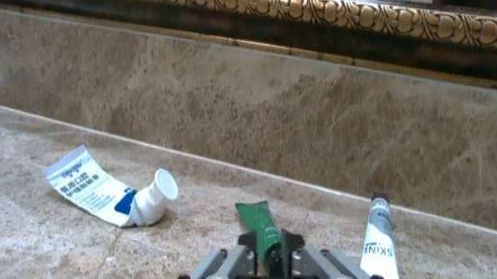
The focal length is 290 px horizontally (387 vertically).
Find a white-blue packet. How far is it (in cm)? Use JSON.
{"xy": [101, 188], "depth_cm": 32.2}
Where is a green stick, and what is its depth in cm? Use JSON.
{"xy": [257, 217], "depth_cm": 30.1}
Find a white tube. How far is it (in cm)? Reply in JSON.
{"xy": [379, 237], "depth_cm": 28.3}
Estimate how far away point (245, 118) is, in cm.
38.7
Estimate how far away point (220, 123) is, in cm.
39.8
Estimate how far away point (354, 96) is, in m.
0.35
